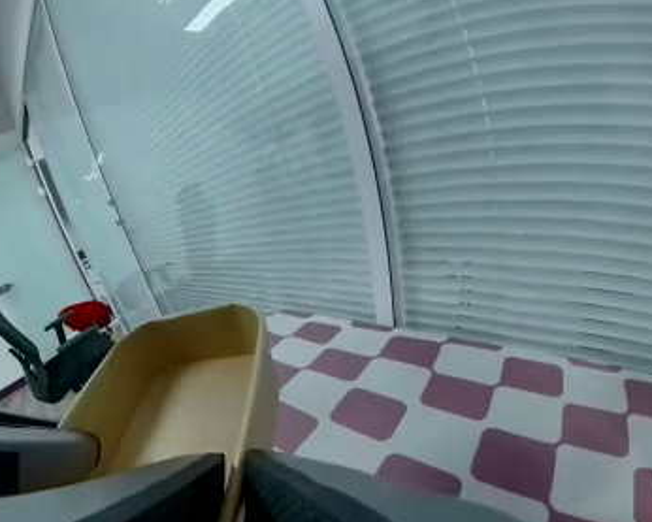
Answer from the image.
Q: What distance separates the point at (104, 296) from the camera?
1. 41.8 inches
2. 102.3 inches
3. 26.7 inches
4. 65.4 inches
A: 4
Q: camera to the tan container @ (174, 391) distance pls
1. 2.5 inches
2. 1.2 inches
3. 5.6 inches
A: 3
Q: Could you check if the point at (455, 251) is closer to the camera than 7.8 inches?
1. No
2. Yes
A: 1
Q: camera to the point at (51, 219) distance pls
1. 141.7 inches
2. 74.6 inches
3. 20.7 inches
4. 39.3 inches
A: 2
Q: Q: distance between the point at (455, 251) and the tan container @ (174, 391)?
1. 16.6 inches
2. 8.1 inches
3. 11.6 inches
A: 1
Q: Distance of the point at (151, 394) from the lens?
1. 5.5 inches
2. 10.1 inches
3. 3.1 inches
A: 1
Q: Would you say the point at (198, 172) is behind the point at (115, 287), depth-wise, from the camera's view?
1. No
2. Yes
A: 1
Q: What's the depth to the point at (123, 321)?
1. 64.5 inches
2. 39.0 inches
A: 1
